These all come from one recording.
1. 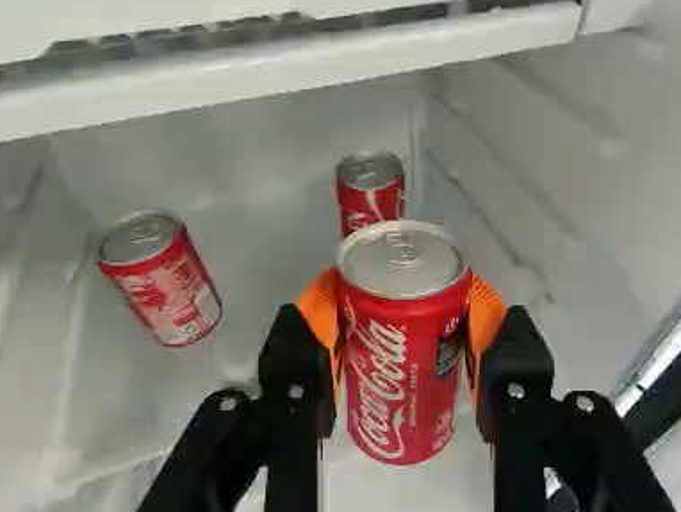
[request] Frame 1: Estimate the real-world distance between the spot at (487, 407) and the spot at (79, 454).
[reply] 0.305 m
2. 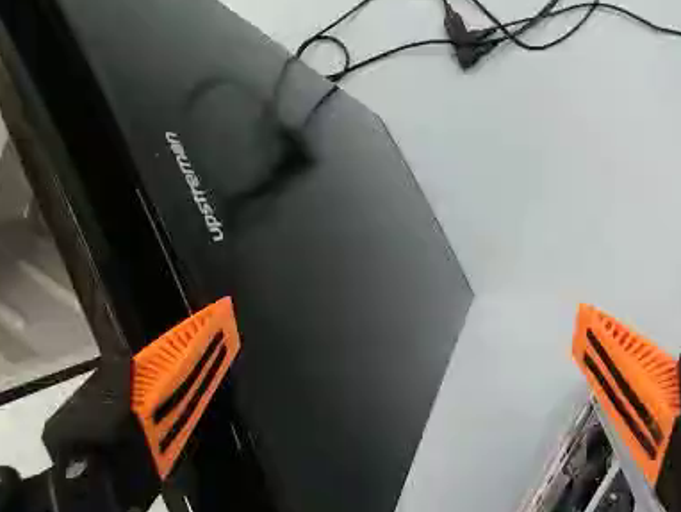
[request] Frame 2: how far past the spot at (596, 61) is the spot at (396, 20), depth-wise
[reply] 0.142 m
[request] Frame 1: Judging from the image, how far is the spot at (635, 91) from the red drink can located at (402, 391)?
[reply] 0.204 m
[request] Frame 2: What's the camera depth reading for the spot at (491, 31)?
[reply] 0.850 m
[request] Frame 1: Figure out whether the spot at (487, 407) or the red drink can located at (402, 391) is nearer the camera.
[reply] the spot at (487, 407)
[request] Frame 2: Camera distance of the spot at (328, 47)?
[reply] 0.991 m
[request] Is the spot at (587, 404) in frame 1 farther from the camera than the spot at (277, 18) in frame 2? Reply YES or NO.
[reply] NO
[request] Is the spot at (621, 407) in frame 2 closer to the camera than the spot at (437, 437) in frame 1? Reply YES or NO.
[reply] YES
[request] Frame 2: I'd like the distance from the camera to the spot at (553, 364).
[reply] 0.875 m
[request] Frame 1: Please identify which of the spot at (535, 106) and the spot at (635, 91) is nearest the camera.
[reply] the spot at (635, 91)
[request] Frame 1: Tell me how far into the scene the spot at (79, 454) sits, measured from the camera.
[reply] 0.326 m
